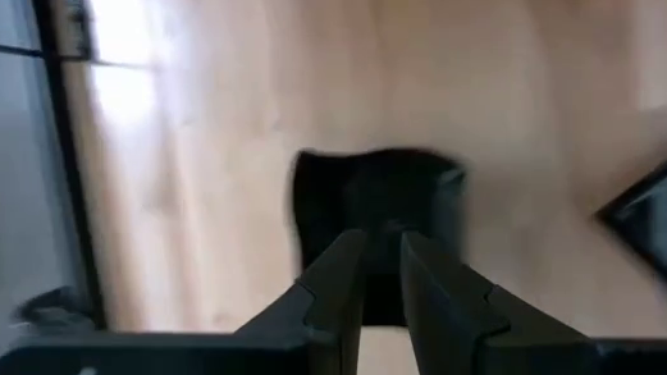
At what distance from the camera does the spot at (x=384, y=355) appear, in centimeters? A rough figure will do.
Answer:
About 24 cm from the camera.
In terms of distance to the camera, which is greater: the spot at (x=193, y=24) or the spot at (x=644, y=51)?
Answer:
I think the spot at (x=193, y=24).
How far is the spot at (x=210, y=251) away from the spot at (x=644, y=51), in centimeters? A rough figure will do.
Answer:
Just about 27 cm.
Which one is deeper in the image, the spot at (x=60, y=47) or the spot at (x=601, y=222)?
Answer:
The spot at (x=60, y=47), by depth.
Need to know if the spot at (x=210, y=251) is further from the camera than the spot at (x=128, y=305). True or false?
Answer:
false
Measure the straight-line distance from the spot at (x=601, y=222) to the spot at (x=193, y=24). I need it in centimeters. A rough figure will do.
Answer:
That's roughly 26 cm.
